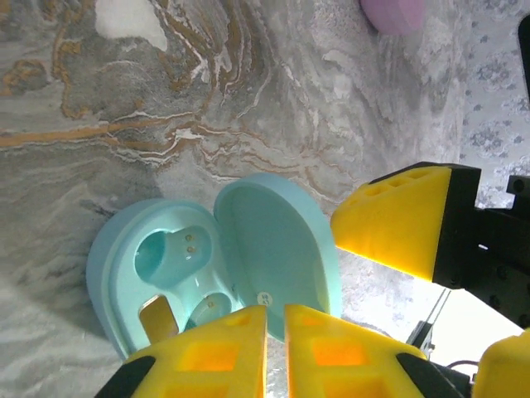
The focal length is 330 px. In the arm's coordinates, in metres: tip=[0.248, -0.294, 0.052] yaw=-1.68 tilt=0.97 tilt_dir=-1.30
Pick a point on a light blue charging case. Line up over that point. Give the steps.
Light blue charging case: pixel (157, 266)
Where the gripper would land: (273, 321)
Gap right in the image ~ -0.021 m
Gap up in the image ~ 0.017 m
Image right, in the arm's axes = (cos(yaw), sin(yaw)) = (cos(-1.68), sin(-1.68)) = (-0.109, -0.994)
Image up, in the arm's axes = (-sin(yaw), cos(yaw)) = (0.994, -0.109)
Move = gap right * image right + gap up * image up = -0.021 * (-0.109, -0.994) + 0.017 * (0.994, -0.109) = (0.019, 0.019) m
Goal = tip + move = (0.248, -0.294) + (0.019, 0.019) = (0.267, -0.275) m
Length of the move = sqrt(0.019**2 + 0.019**2) = 0.027 m
Already lined up (within 0.02 m)? 0.027 >= 0.02, so no
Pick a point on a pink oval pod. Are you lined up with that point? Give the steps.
Pink oval pod: pixel (393, 12)
Where the gripper would land: (273, 321)
Gap right in the image ~ 0.141 m
Gap up in the image ~ 0.131 m
Image right, in the arm's axes = (cos(yaw), sin(yaw)) = (cos(-1.68), sin(-1.68)) = (-0.109, -0.994)
Image up, in the arm's axes = (-sin(yaw), cos(yaw)) = (0.994, -0.109)
Move = gap right * image right + gap up * image up = 0.141 * (-0.109, -0.994) + 0.131 * (0.994, -0.109) = (0.115, -0.154) m
Goal = tip + move = (0.248, -0.294) + (0.115, -0.154) = (0.363, -0.448) m
Length of the move = sqrt(0.115**2 + (-0.154)**2) = 0.192 m
Lined up (within 0.02 m)? 0.192 >= 0.02, so no
